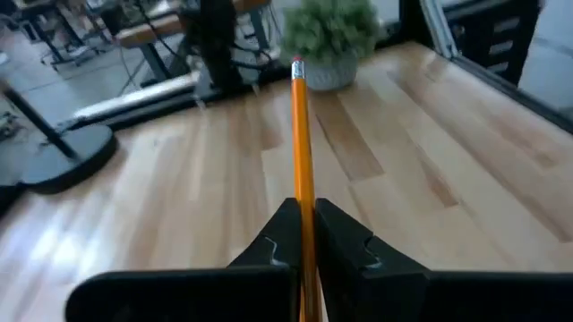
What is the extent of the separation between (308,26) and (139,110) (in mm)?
389

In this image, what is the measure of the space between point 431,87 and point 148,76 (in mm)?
1828

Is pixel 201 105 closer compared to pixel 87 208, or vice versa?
pixel 87 208

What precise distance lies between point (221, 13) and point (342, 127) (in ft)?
0.949

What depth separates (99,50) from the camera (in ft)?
16.462

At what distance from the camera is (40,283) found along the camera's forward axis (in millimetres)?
327

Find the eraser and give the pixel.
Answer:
(297, 62)

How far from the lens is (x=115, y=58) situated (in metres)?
4.407

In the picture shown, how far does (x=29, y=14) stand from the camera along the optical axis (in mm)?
4556

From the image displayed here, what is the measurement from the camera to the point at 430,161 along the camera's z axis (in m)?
0.315

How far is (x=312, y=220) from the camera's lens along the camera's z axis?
0.301 ft

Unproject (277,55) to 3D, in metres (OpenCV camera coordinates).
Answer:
(-0.021, -0.202, 0.543)

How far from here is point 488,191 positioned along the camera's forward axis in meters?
0.269

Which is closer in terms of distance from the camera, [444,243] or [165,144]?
[444,243]

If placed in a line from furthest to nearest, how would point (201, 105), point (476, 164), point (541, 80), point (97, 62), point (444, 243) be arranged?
point (97, 62) > point (541, 80) > point (201, 105) > point (476, 164) > point (444, 243)

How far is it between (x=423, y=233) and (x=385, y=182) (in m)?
0.071

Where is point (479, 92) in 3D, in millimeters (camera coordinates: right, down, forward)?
(254, -94, 381)

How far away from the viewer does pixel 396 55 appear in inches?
20.52

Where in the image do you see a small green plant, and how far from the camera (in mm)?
[331, 32], 398 mm
